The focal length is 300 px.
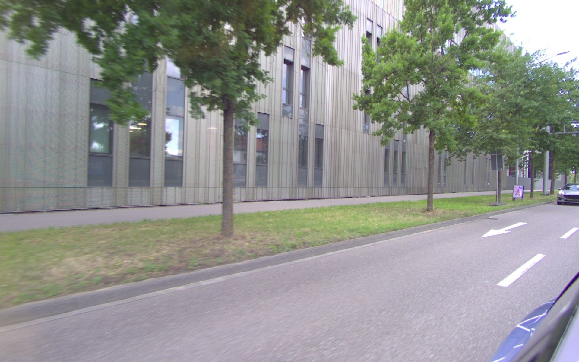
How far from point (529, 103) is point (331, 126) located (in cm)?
1059

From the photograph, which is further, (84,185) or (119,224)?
(84,185)

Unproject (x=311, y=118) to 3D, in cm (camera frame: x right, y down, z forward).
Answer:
(152, -331, 1755)

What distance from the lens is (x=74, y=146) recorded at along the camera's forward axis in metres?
10.1

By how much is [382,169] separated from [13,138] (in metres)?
20.6

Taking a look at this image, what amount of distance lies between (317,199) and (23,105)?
13165mm

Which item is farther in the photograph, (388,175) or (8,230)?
(388,175)

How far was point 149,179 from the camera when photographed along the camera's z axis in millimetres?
11718

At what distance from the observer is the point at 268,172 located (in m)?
15.6

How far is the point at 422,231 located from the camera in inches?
347

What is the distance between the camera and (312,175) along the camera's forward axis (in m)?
17.7

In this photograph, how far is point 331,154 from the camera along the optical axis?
61.2ft

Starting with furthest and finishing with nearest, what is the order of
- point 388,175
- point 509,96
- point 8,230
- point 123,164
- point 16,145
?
point 388,175, point 509,96, point 123,164, point 16,145, point 8,230

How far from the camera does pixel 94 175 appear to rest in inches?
417

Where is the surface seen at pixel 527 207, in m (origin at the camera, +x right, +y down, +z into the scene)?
(14.22, 1.70, 17.58)

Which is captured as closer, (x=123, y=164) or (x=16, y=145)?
(x=16, y=145)

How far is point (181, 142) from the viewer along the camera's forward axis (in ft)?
41.7

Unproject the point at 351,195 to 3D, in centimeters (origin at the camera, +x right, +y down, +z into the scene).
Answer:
(444, 118, 2010)

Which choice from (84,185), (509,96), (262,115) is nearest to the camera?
(84,185)

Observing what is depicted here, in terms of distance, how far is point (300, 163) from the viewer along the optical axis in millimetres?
17472

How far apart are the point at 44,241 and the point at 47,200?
4796 mm

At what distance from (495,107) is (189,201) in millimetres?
18887

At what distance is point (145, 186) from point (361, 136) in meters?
14.4
